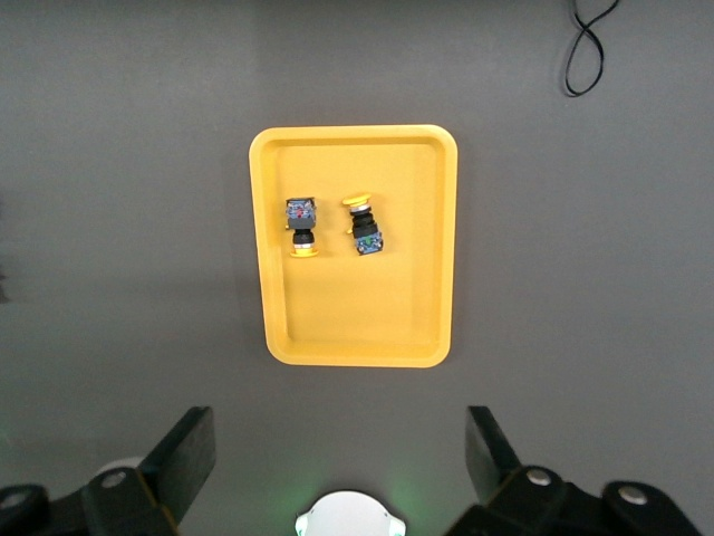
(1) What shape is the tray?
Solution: It is a rectangle with rounded corners.
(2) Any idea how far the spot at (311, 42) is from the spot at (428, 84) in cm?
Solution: approximately 15.6 cm
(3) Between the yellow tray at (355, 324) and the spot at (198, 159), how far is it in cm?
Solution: approximately 32.3 cm
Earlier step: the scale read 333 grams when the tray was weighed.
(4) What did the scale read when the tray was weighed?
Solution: 333 grams
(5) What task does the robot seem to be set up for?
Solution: Picking up small parts
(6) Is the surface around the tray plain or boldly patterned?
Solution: It is a plain grey surface with no bold pattern.
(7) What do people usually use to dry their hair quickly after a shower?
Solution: A hair dryer
